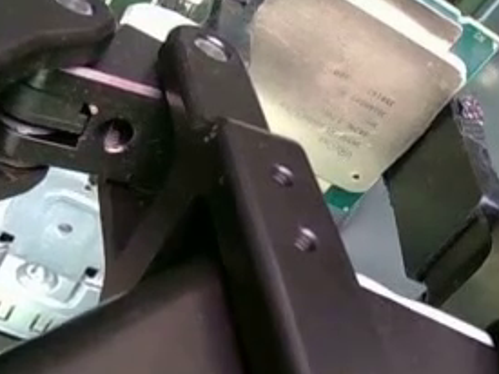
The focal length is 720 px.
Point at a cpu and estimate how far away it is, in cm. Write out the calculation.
Pixel: (349, 86)
Edges: (256, 8), (429, 123)
Span in pixels = sqrt((429 - 256)**2 + (123 - 8)**2) = 208 px
Real span ~ 4.3 cm
Depth = focal length * real span / span in pixels = 720 * 4.3 / 208 = 14.9 cm
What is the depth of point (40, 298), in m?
0.34
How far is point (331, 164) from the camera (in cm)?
15.9
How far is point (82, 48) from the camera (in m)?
0.10
